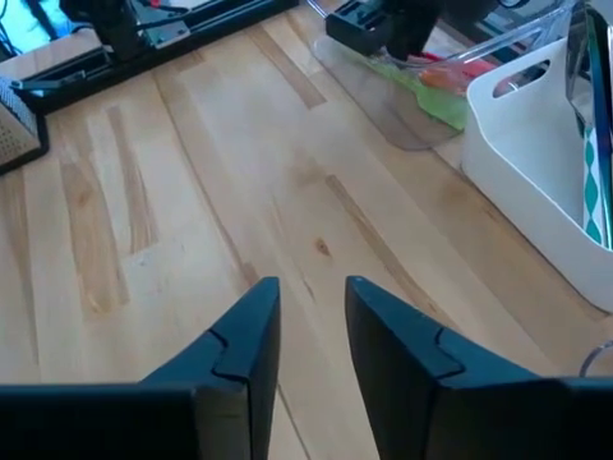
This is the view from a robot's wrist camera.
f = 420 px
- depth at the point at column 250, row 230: 38.3 centimeters
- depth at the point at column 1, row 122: 43.9 centimeters
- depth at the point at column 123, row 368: 32.5 centimeters
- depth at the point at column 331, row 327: 32.3 centimeters
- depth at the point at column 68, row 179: 45.2 centimeters
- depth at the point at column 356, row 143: 42.3 centimeters
